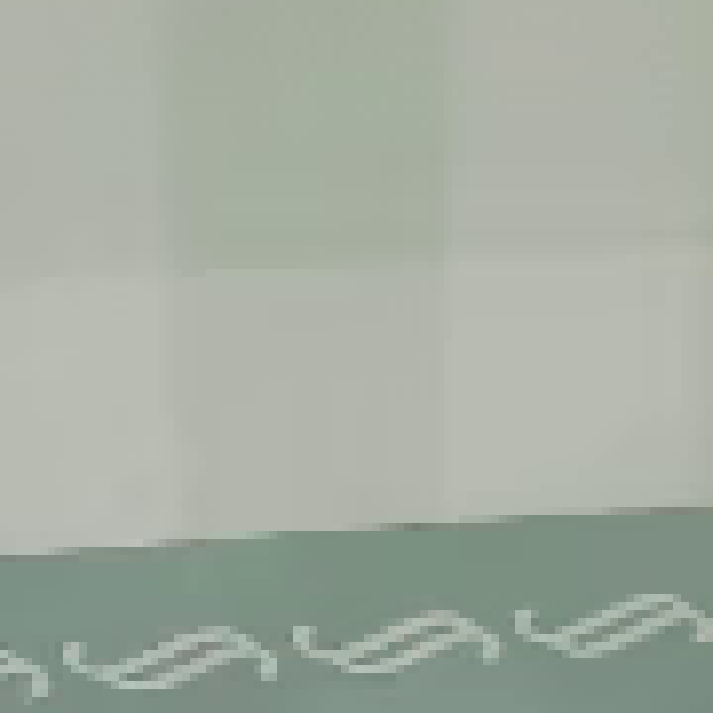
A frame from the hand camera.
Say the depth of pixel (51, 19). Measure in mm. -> roughly 268 millimetres
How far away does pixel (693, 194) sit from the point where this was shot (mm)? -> roughly 296 millimetres
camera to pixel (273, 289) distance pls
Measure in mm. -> roughly 283 millimetres
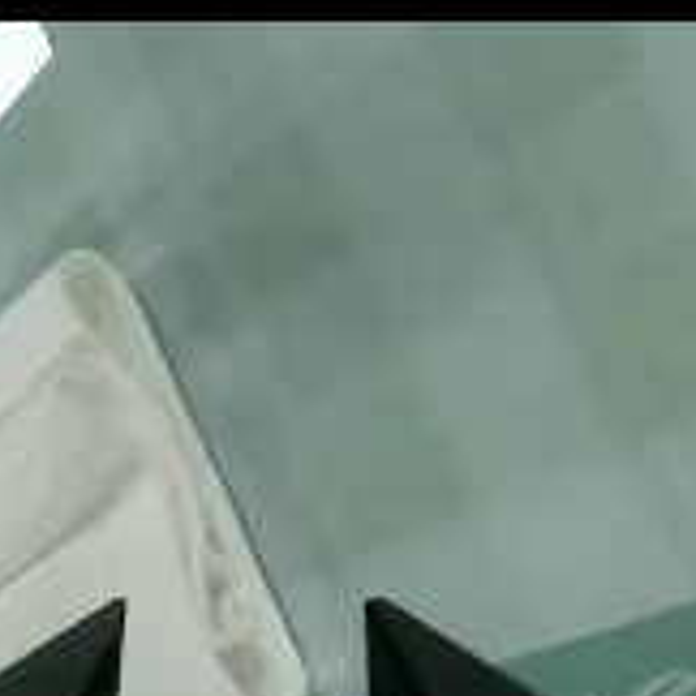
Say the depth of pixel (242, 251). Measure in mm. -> roughly 304 millimetres
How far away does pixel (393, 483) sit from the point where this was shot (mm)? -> roughly 285 millimetres
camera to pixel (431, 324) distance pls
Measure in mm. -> roughly 274 millimetres
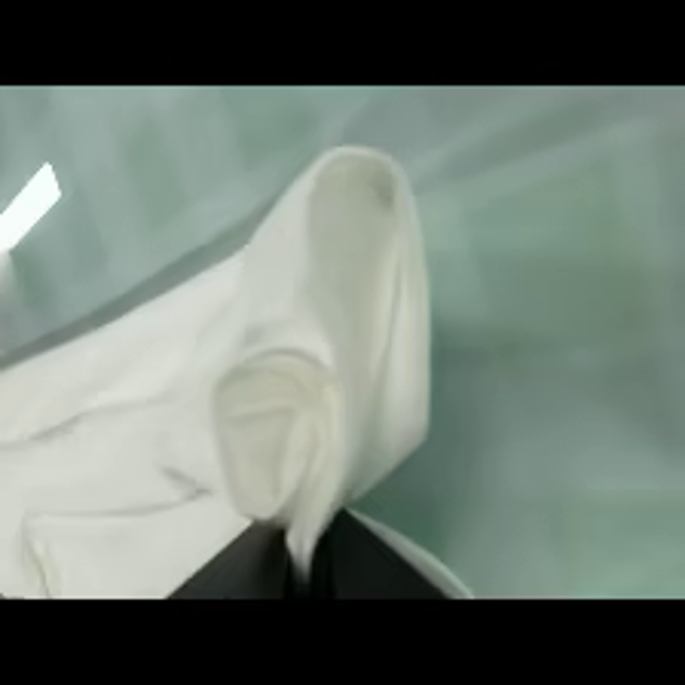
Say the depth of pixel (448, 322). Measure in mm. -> roughly 193 millimetres
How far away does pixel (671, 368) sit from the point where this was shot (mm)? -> roughly 152 millimetres
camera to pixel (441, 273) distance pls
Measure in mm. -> roughly 190 millimetres
